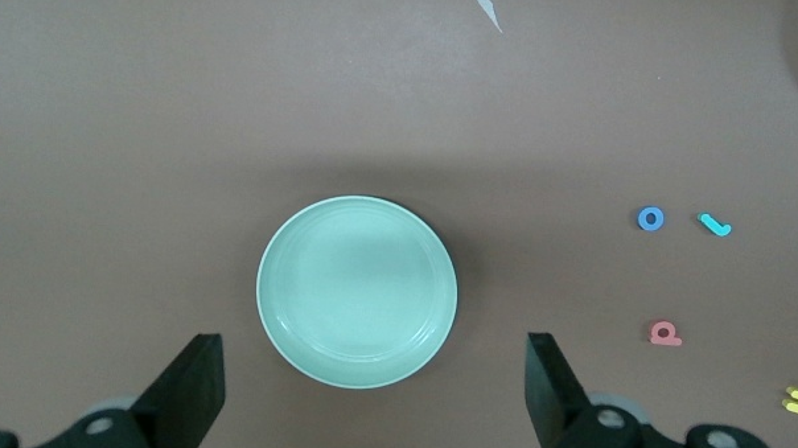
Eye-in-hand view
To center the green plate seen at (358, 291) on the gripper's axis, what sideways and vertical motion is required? 0.041 metres to the left, then 0.112 metres down.
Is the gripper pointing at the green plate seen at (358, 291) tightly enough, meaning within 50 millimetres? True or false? False.
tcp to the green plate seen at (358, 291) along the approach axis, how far 0.350 metres.
